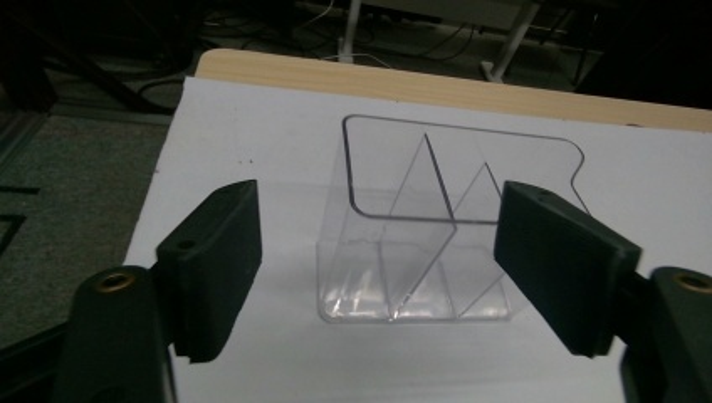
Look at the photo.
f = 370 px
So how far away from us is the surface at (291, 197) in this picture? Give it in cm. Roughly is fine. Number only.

27

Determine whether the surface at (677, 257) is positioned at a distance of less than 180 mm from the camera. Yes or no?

No

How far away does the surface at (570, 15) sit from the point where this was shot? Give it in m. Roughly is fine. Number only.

2.03

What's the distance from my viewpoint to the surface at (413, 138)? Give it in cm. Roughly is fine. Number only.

19

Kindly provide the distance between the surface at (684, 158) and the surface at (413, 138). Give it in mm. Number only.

414

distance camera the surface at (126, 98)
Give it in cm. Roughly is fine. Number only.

118

